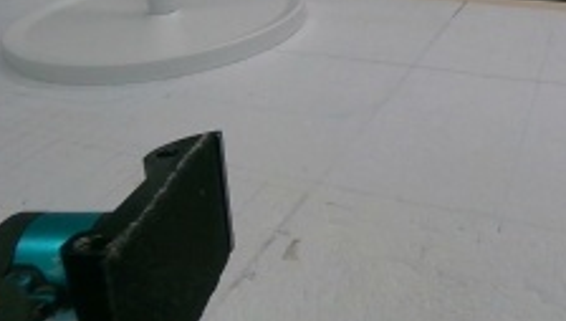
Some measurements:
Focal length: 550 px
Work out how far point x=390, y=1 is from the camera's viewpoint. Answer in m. ~0.424 m
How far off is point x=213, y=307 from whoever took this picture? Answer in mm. ~180 mm
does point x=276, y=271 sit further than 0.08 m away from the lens Yes
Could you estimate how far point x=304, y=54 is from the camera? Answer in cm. ~34.8 cm
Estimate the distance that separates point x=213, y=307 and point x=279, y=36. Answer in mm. ~230 mm
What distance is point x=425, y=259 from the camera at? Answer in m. ~0.183 m
